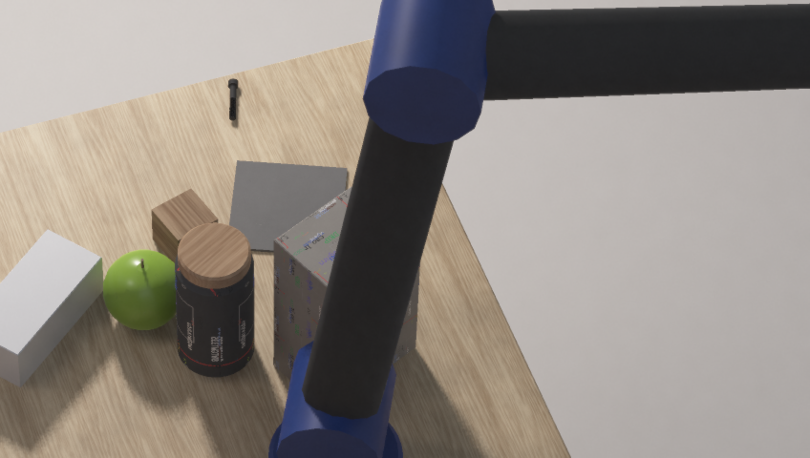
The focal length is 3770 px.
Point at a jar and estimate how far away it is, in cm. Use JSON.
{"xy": [215, 300], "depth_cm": 312.0}
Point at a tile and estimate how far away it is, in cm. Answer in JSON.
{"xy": [279, 197], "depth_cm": 333.2}
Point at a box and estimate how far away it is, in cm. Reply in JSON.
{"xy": [44, 301], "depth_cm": 319.8}
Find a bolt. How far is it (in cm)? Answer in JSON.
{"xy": [232, 98], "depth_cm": 339.5}
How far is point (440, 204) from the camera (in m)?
3.336
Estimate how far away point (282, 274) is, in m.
3.109
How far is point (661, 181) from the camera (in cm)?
414.2
